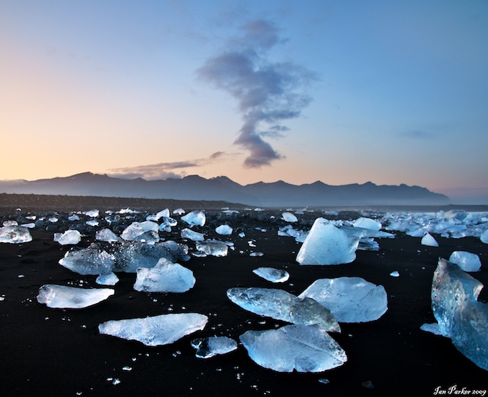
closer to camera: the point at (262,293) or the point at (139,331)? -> The point at (139,331)
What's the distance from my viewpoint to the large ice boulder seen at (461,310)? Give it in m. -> 1.71 metres
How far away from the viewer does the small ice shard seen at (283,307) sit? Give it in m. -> 1.89 metres
